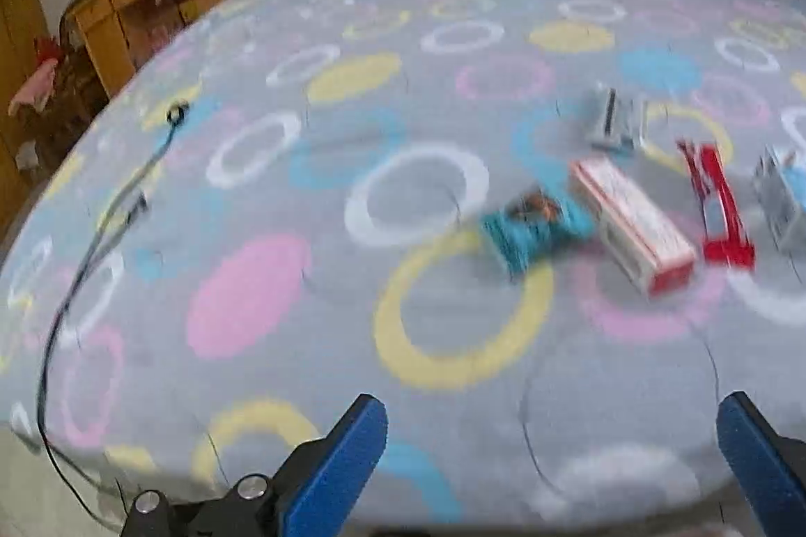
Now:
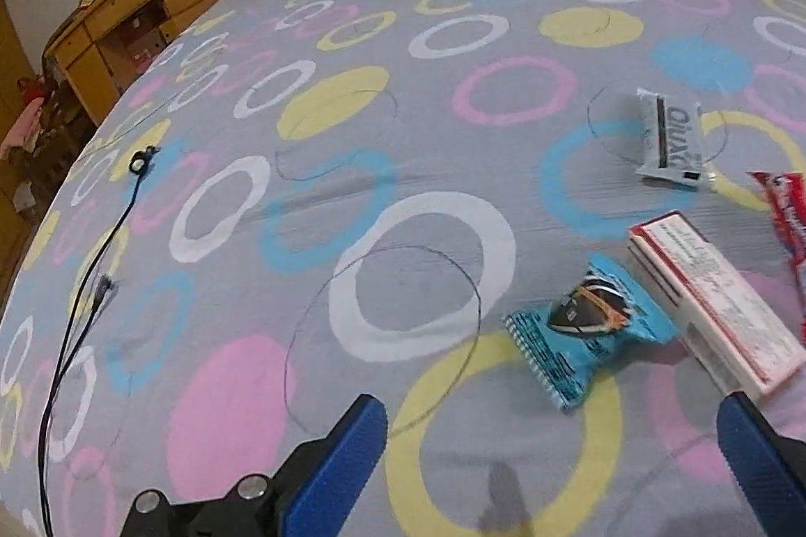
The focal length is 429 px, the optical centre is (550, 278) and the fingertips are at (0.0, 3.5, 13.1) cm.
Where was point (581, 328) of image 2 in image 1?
[526, 218]
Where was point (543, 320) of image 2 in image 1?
[501, 216]
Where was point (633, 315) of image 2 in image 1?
[566, 217]
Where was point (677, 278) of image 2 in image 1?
[600, 196]
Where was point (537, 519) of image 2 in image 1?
[481, 354]
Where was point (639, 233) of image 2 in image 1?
[575, 166]
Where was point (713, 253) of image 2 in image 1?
[630, 184]
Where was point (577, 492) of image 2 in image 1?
[513, 335]
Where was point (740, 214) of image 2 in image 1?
[665, 172]
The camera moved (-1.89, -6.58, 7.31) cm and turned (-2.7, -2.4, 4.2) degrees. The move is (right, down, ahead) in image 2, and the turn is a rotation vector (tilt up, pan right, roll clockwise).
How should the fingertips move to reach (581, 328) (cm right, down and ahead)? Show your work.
Match in image 1: (526, 218)
Lens distortion: small
Without the rotation = (526, 218) rotated by (2.7, 2.4, -4.2) degrees = (539, 199)
Disparity in y = 199 − 328 = -129 px
Pixels from centre = 199 − 278 = -79 px
Depth = (focal length × move down − pixels from centre × move ahead) ÷ disparity = (429 × (-6.58) − (-79) × 7.31) ÷ (-129) = (-2822.82 − (-577.49)) ÷ (-129) = -2245.33 ÷ (-129) = 17.4 cm
Right of the camera = (x − centre x) × depth ÷ focal length = (581 − 550) × 17.4 ÷ 429 = 1.3 cm
Down from the camera = (y − centre y) × depth ÷ focal length = (328 − 278) × 17.4 ÷ 429 = 2.0 cm
From the fingertips = (right, down, depth) − fingertips = (1.3, 2.0, 17.4) − (0.0, 3.5, 13.1) = (1.3, -1.5, 4.3) cm
Would the fingertips close on that exact spot? no
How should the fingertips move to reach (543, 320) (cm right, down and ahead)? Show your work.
Match in image 1: (501, 216)
Lens distortion: small
Without the rotation = (501, 216) rotated by (2.7, 2.4, -4.2) degrees = (514, 199)
Disparity in y = 199 − 320 = -121 px
Pixels from centre = 199 − 278 = -79 px
Depth = (focal length × move down − pixels from centre × move ahead) ÷ disparity = (429 × (-6.58) − (-79) × 7.31) ÷ (-121) = (-2822.82 − (-577.49)) ÷ (-121) = -2245.33 ÷ (-121) = 18.6 cm
Right of the camera = (x − centre x) × depth ÷ focal length = (543 − 550) × 18.6 ÷ 429 = -0.3 cm
Down from the camera = (y − centre y) × depth ÷ focal length = (320 − 278) × 18.6 ÷ 429 = 1.8 cm
From the fingertips = (right, down, depth) − fingertips = (-0.3, 1.8, 18.6) − (0.0, 3.5, 13.1) = (-0.3, -1.7, 5.5) cm
Would the fingertips close on that exact spot? no
